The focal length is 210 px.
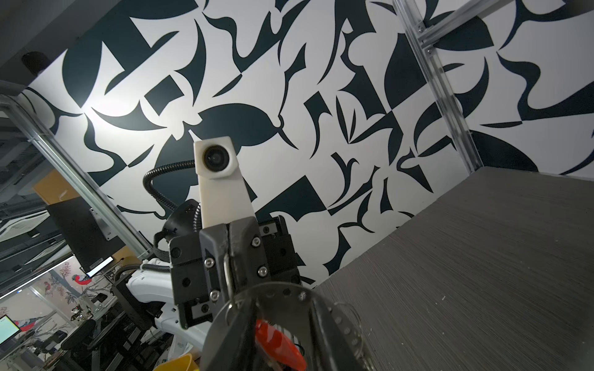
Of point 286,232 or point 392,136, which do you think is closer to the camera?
point 286,232

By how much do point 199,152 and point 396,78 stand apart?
2.232 ft

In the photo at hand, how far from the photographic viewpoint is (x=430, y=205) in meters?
0.641

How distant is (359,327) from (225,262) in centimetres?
48.7

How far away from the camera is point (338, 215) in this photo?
2.326ft

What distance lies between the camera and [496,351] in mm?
316

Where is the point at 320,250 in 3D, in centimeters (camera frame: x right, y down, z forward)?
(13.2, 20.8, 72.9)

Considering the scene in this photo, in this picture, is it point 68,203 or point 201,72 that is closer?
point 201,72

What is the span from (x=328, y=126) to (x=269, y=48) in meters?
0.270

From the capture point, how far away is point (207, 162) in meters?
0.180

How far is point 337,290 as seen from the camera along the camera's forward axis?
602 mm

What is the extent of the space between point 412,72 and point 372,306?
2.090ft

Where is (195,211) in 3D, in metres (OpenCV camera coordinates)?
(-0.108, 0.028, 0.255)

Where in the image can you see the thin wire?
(226, 272)

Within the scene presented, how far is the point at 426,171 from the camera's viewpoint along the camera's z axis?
695 millimetres

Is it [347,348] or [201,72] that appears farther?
[201,72]

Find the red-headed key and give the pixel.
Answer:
(277, 340)

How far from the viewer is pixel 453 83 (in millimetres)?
604

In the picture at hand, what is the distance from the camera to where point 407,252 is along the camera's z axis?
557 millimetres
